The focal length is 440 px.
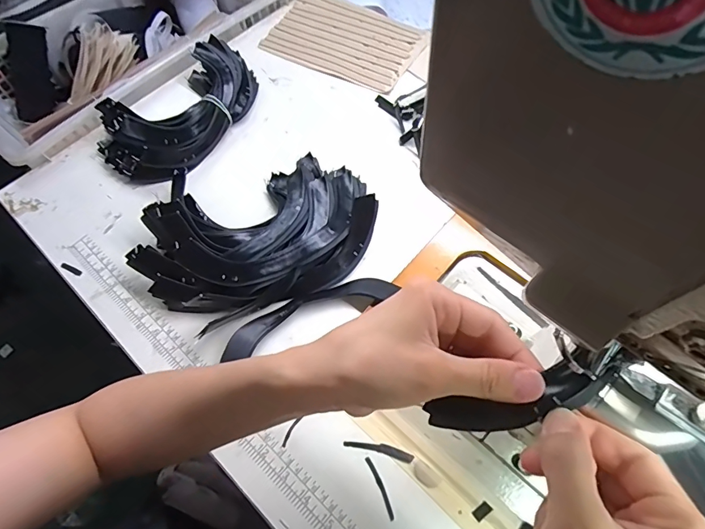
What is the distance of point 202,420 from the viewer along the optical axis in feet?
0.89

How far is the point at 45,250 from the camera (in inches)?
17.73

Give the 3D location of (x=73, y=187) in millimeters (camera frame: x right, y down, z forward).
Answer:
(-320, -89, 484)

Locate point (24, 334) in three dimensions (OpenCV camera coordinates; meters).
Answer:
(-0.967, 0.205, 1.234)

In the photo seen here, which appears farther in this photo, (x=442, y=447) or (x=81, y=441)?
(x=442, y=447)

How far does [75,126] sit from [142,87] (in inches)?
3.73

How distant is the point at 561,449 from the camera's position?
0.635ft

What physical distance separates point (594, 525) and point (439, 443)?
0.20m

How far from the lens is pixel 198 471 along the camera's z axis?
0.50 metres

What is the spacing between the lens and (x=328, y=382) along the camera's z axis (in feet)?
0.69

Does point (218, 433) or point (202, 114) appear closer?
point (218, 433)

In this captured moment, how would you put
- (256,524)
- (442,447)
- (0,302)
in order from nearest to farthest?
1. (442,447)
2. (256,524)
3. (0,302)

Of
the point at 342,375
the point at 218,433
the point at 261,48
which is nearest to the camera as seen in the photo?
the point at 342,375

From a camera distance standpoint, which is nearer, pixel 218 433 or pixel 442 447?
pixel 218 433

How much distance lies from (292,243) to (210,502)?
31.3 centimetres

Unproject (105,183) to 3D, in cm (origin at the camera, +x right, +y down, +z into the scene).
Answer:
(-28.2, -9.2, 48.5)

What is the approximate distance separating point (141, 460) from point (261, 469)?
4.18 inches

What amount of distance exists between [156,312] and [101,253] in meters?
0.10

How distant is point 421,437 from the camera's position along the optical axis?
37.6 cm

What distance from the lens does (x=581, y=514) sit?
0.18m

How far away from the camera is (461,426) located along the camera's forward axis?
23.4 centimetres

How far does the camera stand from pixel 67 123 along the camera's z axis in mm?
493

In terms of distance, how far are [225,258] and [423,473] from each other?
0.835 ft
